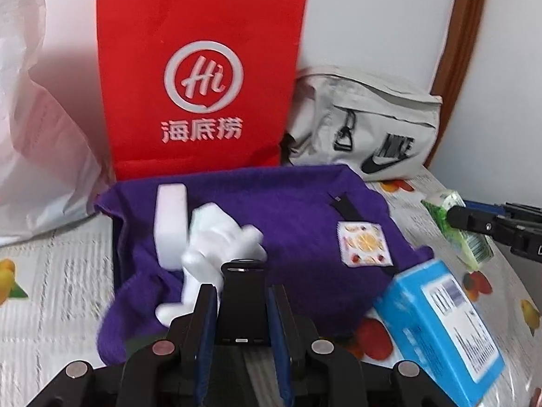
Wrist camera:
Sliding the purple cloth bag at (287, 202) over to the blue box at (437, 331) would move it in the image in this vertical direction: down.
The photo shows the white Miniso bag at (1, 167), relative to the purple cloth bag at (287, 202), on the left.
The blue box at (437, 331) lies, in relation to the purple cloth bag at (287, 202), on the right side of it in the image.
